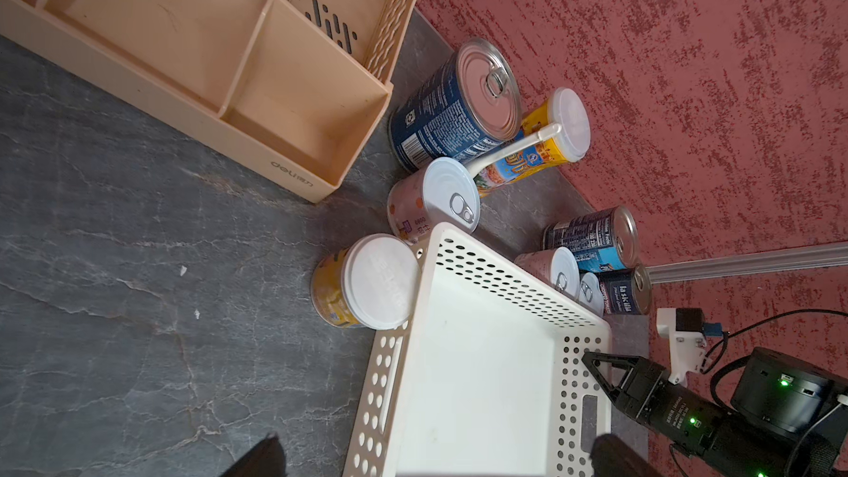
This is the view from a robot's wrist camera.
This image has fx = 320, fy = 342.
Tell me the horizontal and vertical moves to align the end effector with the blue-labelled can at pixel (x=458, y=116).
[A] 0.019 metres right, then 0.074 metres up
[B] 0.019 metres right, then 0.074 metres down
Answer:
[A] 0.019 metres right, then 0.074 metres up
